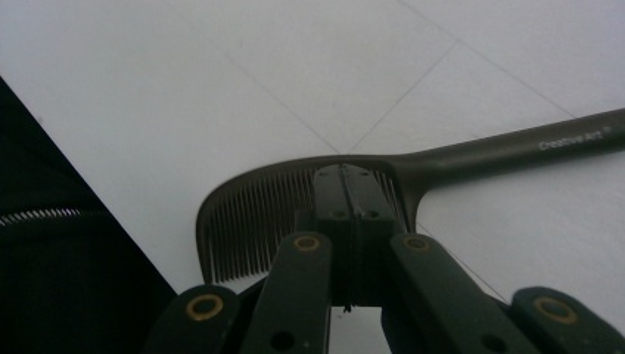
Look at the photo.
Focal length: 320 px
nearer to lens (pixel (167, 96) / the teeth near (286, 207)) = teeth near (286, 207)
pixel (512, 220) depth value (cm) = 15.3
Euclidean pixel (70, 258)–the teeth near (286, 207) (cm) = 11.9
